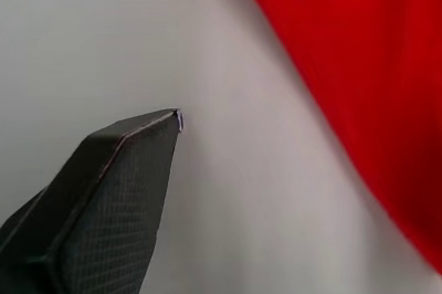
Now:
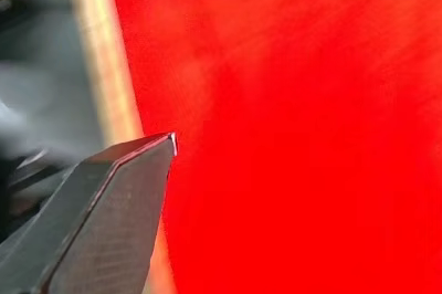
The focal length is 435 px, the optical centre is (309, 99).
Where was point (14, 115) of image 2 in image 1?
out of view
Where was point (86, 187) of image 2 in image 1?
on the gripper
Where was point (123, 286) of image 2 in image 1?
on the gripper
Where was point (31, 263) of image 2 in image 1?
on the gripper
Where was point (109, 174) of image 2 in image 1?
on the gripper
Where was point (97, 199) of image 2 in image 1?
on the gripper
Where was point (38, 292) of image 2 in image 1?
on the gripper
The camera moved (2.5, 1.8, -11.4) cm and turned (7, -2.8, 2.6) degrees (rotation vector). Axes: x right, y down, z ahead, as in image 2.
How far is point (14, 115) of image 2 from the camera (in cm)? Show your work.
Match in image 1: out of view, so can't triangulate
Depth ≈ 42.9 cm
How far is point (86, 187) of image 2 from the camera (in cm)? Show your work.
Match in image 1: it moves with the camera, so can't triangulate
Depth ≈ 6.8 cm
